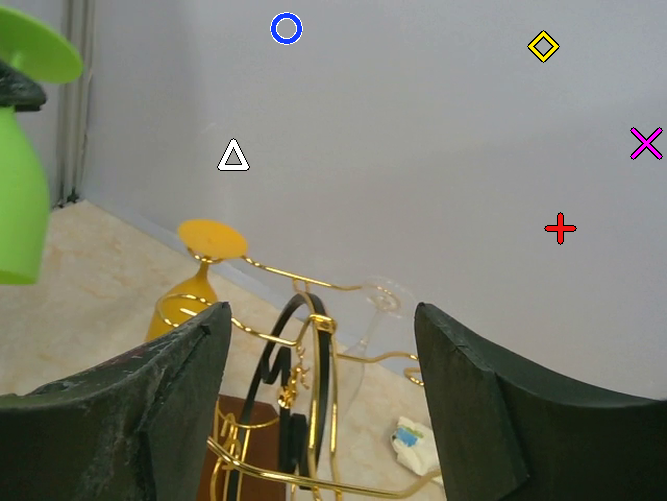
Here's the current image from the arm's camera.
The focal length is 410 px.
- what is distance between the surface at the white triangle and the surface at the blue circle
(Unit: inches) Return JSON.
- {"answer_in": 8.7}
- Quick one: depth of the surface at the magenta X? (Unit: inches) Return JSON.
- {"answer_in": 20.7}
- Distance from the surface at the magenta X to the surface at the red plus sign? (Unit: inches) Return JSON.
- {"answer_in": 5.8}
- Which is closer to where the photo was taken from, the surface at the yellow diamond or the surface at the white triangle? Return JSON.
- {"answer": "surface at the yellow diamond"}
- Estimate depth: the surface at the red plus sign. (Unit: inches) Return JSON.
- {"answer_in": 23.6}
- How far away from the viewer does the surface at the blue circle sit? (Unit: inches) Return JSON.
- {"answer_in": 23.6}
